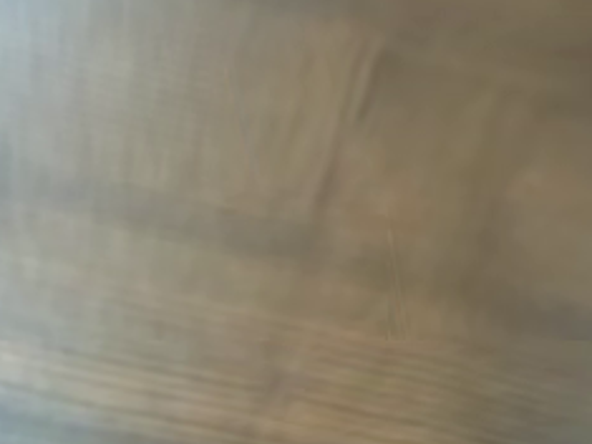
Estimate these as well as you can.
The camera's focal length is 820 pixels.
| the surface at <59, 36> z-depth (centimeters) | 18.3 |
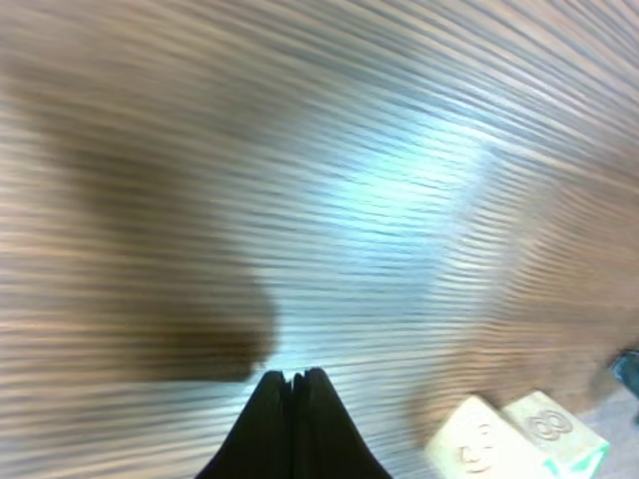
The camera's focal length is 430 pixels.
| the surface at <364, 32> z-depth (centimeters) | 8.1 |
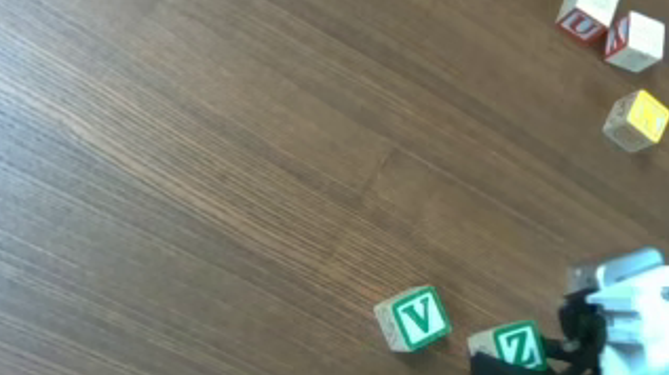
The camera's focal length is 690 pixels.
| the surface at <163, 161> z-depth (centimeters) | 40.4 |
